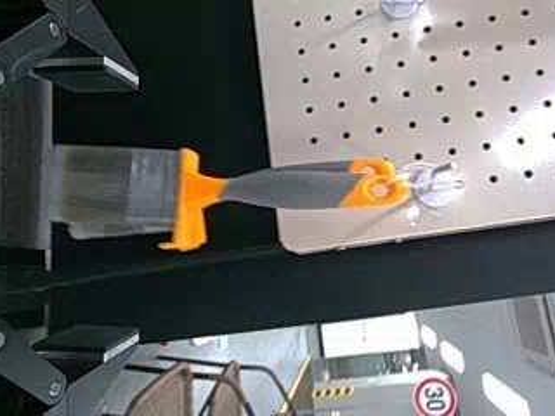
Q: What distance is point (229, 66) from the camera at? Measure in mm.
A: Point (229, 66) sits 388 millimetres from the camera.
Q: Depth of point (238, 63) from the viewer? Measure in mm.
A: Measured from the camera, point (238, 63) is 386 millimetres away.
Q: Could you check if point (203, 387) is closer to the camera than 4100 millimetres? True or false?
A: True
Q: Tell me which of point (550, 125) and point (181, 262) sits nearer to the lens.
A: In the comparison between point (550, 125) and point (181, 262), the closer to the camera is point (550, 125).
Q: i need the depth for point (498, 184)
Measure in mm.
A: Along the camera's viewing axis, point (498, 184) is 297 millimetres out.
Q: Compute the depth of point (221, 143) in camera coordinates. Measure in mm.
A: The camera depth at point (221, 143) is 381 millimetres.
